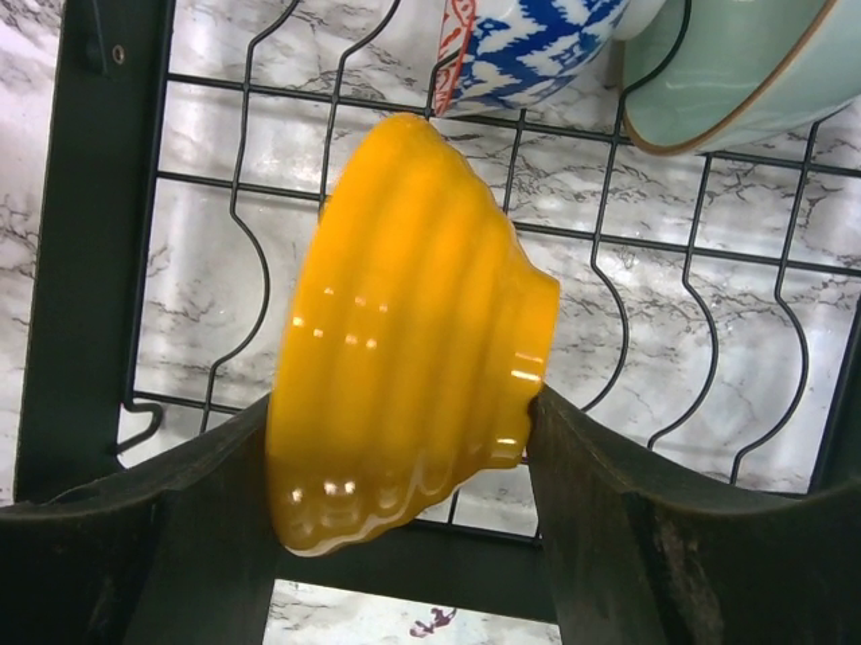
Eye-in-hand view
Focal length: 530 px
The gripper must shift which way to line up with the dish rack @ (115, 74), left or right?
Left
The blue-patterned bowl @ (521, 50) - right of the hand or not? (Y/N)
Y
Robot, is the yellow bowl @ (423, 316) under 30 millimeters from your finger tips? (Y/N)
N
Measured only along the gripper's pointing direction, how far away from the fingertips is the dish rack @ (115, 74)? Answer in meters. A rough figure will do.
0.09 meters
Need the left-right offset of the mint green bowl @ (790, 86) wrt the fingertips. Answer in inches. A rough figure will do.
Right 3 inches
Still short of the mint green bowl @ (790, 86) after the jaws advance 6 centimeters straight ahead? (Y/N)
N
